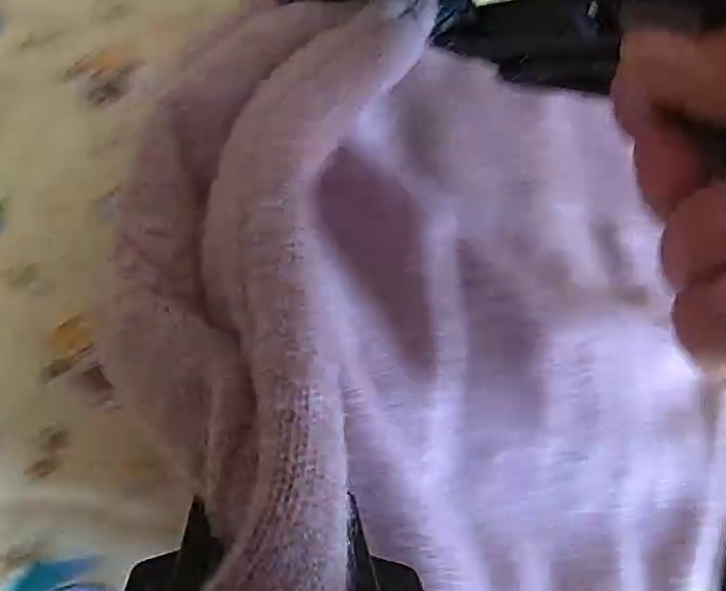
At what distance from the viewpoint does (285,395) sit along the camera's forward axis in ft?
0.337

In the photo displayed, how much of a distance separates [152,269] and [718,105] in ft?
0.394

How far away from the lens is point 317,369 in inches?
4.20

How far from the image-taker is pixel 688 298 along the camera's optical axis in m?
0.105

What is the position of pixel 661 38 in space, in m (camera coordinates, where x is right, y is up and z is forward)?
(0.058, 0.049, 0.106)

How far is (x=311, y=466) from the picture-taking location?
0.313 ft

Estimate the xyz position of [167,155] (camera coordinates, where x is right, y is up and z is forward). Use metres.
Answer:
(-0.046, 0.034, 0.146)

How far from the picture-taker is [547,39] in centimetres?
17.0

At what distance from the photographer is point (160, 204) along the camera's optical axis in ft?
0.461

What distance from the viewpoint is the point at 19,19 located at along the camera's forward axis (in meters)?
0.226

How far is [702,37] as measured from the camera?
0.103 m

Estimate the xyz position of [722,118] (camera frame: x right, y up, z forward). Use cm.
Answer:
(6.8, 3.4, 10.3)

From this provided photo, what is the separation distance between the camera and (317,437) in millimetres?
99
